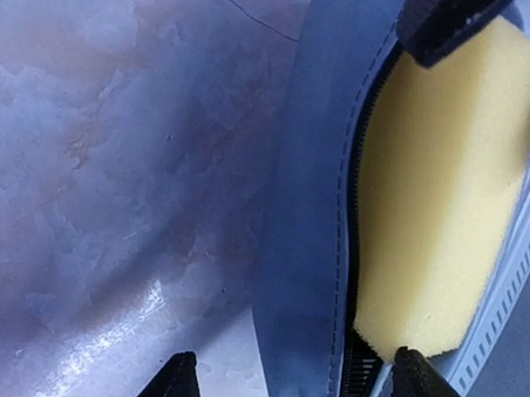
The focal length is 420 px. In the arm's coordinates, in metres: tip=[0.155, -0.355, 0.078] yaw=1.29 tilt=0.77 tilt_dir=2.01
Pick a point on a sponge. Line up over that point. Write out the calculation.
Sponge: pixel (452, 128)
Going straight down, the gripper lands at: (186, 302)
Offset right in the image ~ 0.022 m
Offset up in the image ~ 0.057 m
Image right, in the arm's axes = (cos(yaw), sin(yaw)) = (cos(1.29), sin(1.29)) = (0.277, 0.961)
Image up, in the arm's axes = (-sin(yaw), cos(yaw)) = (-0.961, 0.277)
Move = offset right * image right + offset up * image up = 0.022 * (0.277, 0.961) + 0.057 * (-0.961, 0.277) = (-0.049, 0.037) m
Goal = tip + move = (0.155, -0.355) + (-0.049, 0.037) = (0.106, -0.318) m
Length of the move = sqrt((-0.049)**2 + 0.037**2) = 0.061 m
Lined up before the move (within 0.02 m)? 0.061 >= 0.02, so no
